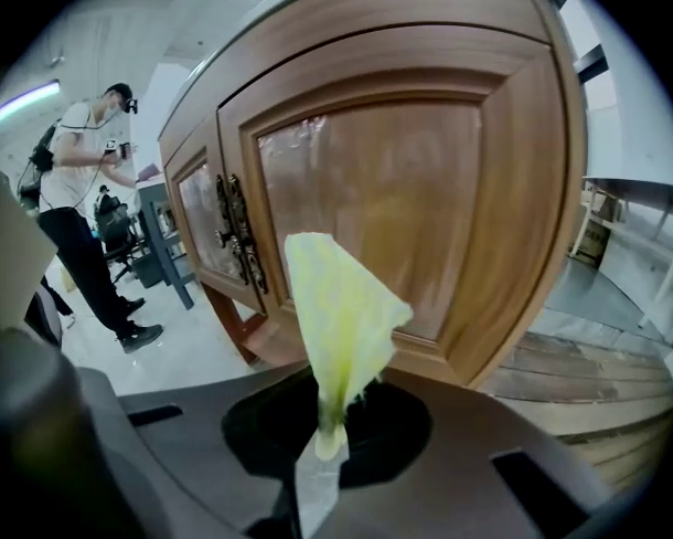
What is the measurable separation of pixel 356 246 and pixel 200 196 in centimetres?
26.2

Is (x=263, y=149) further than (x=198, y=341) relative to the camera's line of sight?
No

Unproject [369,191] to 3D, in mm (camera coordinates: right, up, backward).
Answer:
(22, 53, -107)

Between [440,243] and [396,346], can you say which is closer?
[440,243]

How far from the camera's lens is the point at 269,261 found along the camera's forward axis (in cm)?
18.1

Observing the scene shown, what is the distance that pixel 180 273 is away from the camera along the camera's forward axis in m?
0.80

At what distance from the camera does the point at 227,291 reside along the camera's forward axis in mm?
280

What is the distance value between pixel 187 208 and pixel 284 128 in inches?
11.47

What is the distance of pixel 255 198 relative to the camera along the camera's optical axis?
5.87 inches

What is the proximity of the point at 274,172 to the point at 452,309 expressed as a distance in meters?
0.19

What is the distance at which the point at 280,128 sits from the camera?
110 mm

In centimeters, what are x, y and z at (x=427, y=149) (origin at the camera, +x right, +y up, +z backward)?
(5.2, 7.0, -7.8)

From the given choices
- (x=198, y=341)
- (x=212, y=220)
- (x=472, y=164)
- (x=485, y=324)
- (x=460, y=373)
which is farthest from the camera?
(x=198, y=341)

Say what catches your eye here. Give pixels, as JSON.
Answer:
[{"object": "pale yellow cloth", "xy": [340, 313]}, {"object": "person", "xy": [81, 190]}]

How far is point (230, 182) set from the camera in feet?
0.49

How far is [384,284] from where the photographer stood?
133 millimetres

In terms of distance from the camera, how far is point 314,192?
0.12m

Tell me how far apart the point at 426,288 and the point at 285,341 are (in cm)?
50.2
